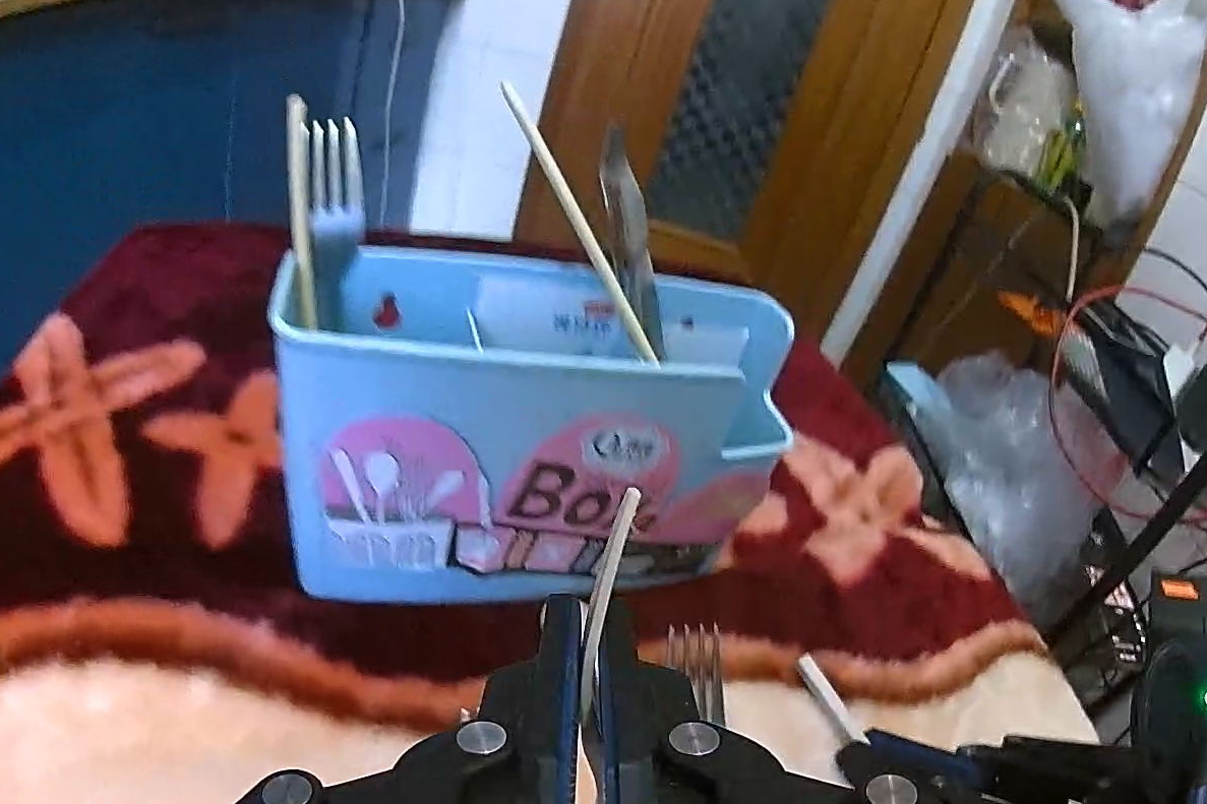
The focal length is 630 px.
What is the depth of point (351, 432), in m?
0.173
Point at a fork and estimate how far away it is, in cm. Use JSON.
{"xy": [696, 646], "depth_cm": 24.5}
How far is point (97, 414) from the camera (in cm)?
24.0
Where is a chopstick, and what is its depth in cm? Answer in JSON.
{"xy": [532, 133], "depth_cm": 20.0}
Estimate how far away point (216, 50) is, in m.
0.591
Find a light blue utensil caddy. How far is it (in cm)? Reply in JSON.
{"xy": [486, 464], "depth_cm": 19.3}
